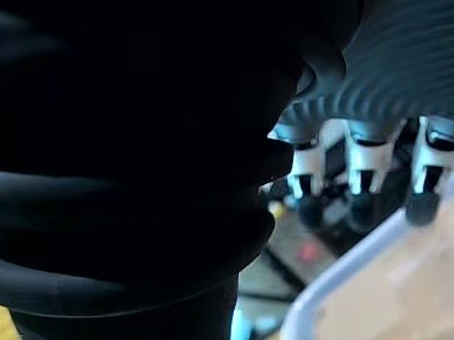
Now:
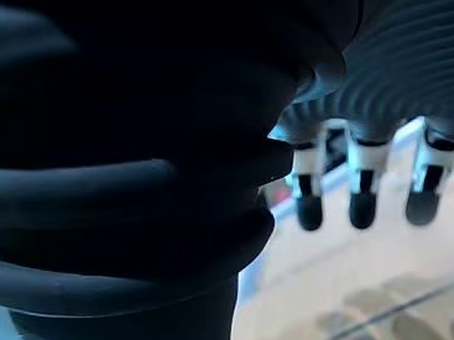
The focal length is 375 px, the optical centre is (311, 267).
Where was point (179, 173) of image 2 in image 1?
on the gripper
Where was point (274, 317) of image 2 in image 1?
out of view
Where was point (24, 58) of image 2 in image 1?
on the gripper
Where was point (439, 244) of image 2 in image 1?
out of view
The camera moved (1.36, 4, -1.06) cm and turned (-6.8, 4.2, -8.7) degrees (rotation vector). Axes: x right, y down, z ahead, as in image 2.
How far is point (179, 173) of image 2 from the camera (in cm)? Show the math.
Match in image 1: it moves with the camera, so can't triangulate
Depth: about 4.9 cm
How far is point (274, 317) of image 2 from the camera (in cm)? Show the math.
Match in image 1: out of view, so can't triangulate
Depth: about 26.2 cm
